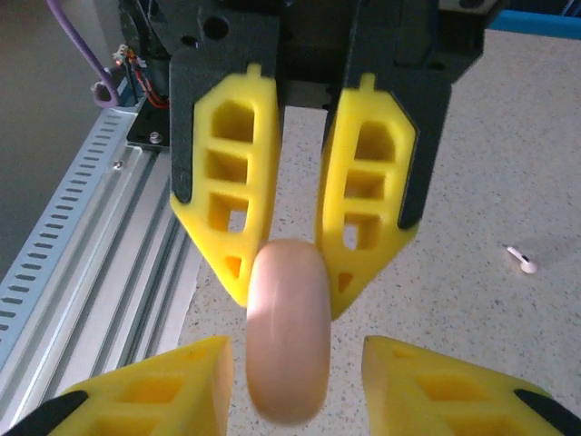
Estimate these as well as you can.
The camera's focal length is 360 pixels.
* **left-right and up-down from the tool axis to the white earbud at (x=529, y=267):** Right: 22.5 cm / down: 11.6 cm.
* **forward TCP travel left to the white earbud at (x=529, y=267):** 21.6 cm.
